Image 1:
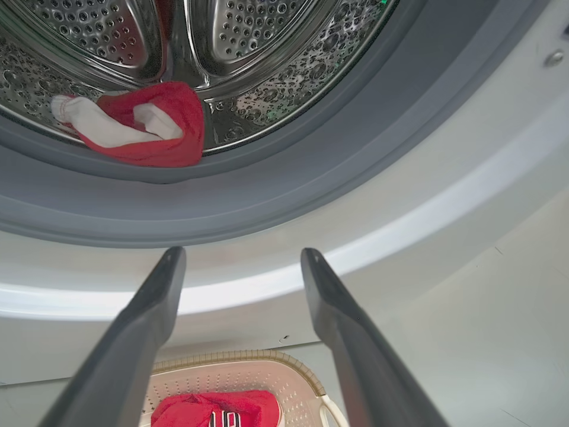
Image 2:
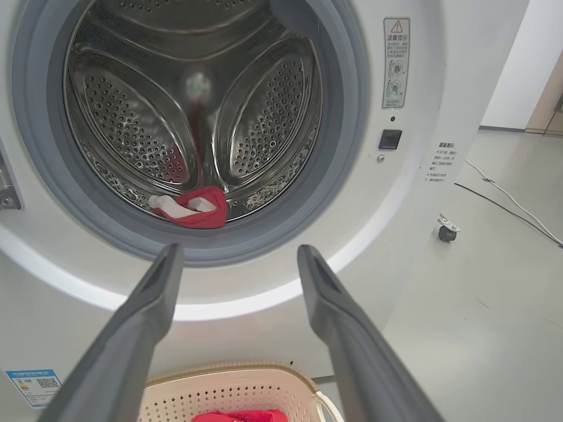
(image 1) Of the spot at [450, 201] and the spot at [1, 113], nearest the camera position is the spot at [1, 113].
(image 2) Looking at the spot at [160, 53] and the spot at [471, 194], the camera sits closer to the spot at [160, 53].
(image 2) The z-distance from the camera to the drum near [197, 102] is 55.7 cm.
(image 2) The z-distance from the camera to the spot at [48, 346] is 31.0 cm.
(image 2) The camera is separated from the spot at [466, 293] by 84.6 cm.
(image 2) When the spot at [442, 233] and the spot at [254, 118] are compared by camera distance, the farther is the spot at [442, 233].
